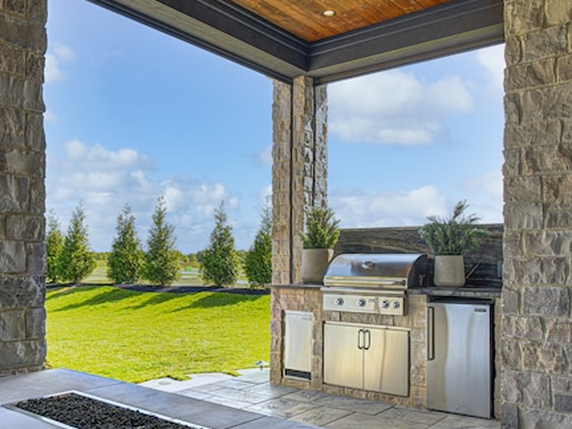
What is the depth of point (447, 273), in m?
4.27
